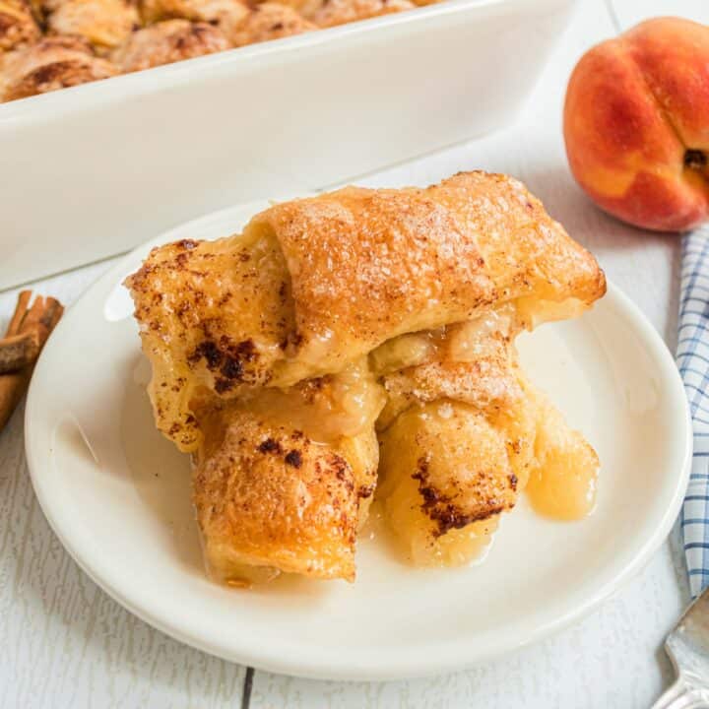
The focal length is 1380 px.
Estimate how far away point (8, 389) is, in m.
0.459
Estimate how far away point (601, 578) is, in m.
0.387
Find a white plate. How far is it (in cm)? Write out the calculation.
Position in the image: (385, 598)
Endpoints: (35, 489), (676, 514)
Apparent size = sqrt((676 - 35)^2 + (514 - 489)^2) = 641 px
Physical size: about 18.7 cm
Distance = focal length * physical size / apparent size = 1380 * 18.7 / 641 = 40.3 cm
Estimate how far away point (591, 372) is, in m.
0.467
